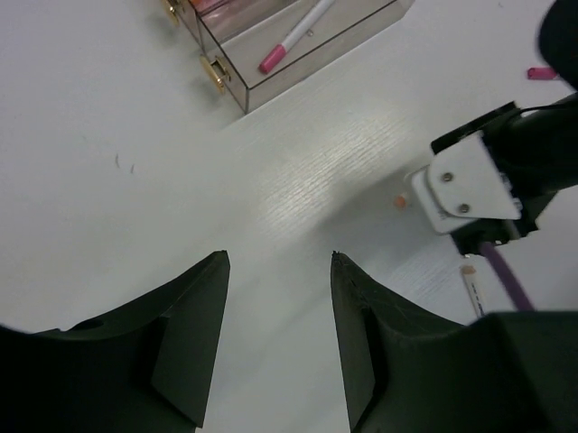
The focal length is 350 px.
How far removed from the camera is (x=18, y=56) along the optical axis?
340 mm

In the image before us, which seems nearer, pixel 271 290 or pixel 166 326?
pixel 166 326

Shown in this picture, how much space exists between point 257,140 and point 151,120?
4.25 inches

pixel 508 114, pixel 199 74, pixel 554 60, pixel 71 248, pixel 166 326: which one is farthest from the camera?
pixel 199 74

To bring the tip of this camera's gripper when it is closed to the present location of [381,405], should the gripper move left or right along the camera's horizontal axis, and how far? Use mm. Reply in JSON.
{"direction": "right", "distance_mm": 24}

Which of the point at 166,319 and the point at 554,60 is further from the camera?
the point at 554,60

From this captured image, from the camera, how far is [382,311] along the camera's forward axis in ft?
0.271

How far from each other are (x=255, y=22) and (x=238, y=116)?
105 millimetres

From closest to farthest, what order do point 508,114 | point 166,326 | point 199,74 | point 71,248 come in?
point 166,326 < point 508,114 < point 71,248 < point 199,74

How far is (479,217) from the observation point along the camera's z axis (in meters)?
0.197

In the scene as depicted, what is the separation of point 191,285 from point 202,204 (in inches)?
10.25

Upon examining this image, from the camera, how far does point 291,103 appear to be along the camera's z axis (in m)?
0.374

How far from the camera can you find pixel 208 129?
0.360 metres

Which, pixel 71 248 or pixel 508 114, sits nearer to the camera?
pixel 508 114

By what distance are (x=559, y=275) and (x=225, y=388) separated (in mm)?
390

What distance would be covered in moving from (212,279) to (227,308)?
0.791 ft

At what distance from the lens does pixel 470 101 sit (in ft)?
1.324

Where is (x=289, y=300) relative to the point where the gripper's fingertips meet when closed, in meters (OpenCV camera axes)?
(0.004, 0.066, 0.209)

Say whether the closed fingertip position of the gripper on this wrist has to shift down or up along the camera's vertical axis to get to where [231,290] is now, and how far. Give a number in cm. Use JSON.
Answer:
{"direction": "down", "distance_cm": 5.5}

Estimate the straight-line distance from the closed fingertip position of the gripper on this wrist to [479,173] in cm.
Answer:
12.8

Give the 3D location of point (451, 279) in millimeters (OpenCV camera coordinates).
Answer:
(173, 68, 384)

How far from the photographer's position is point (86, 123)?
34.4 cm

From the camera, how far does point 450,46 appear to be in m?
0.406

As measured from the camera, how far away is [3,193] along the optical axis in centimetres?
32.8

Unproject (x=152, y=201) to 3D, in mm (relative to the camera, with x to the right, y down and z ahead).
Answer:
(-138, -15, 347)

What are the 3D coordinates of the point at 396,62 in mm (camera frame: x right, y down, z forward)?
(116, -173, 394)

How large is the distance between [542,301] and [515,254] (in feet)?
0.202
